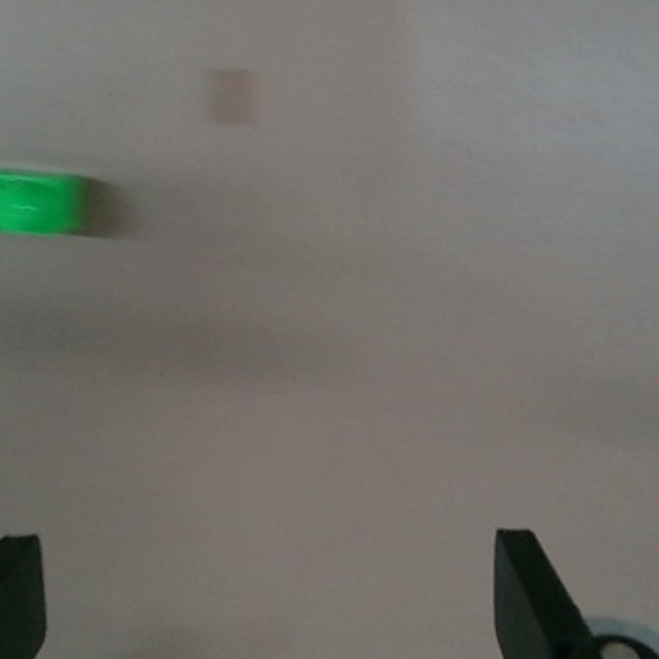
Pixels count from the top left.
For alignment with the green brick at (4, 199), what lateral step should the arm take?
Answer: left: 15.1 centimetres
Teleop check: in the wrist view, should I jog up or down to line up with the green brick at (4, 199), and how far?
Answer: up: 7.2 centimetres
What is the forward (approach-axis) distance from the jaw tips to the green brick at (4, 199)?
Answer: about 23.0 centimetres
